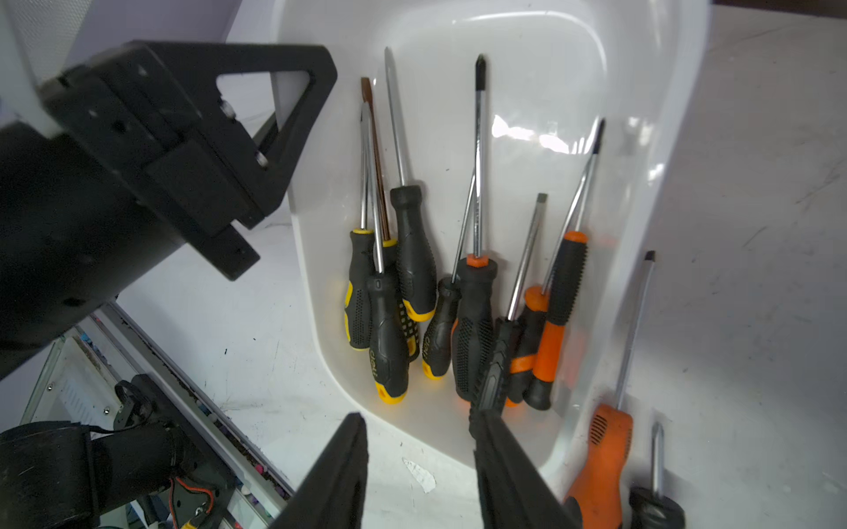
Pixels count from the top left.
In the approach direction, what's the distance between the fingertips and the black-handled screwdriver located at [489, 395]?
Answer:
6.3cm
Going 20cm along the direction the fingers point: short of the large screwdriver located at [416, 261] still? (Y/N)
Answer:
N
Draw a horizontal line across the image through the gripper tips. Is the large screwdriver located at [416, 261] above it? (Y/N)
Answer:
Y
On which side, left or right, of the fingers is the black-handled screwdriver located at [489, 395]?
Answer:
right
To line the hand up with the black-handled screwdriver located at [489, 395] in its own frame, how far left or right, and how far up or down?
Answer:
4.1cm to the right / 5.9cm down
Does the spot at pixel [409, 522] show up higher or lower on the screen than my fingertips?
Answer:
lower
